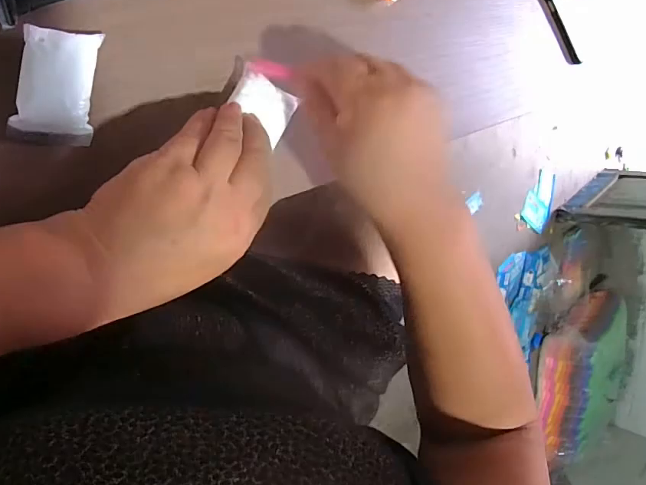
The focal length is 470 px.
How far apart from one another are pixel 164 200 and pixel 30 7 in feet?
0.503

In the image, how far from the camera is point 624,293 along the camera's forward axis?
1773mm

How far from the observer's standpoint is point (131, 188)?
0.714ft

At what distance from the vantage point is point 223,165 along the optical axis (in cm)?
24.2

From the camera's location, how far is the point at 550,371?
5.733 ft

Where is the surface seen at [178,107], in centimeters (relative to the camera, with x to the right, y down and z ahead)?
(-9.5, -9.0, 29.4)

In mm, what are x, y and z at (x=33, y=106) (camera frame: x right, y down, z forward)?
(-166, -77, 227)

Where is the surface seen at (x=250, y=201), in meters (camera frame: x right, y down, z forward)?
(-0.039, -0.021, 0.248)

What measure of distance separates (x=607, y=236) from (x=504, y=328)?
185.8 cm

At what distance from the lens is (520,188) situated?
1.560m

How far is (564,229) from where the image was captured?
5.753 ft

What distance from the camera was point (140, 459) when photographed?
0.643ft

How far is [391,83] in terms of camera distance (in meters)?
0.256

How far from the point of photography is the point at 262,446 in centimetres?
22.6

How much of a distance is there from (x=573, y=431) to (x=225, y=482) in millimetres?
2052
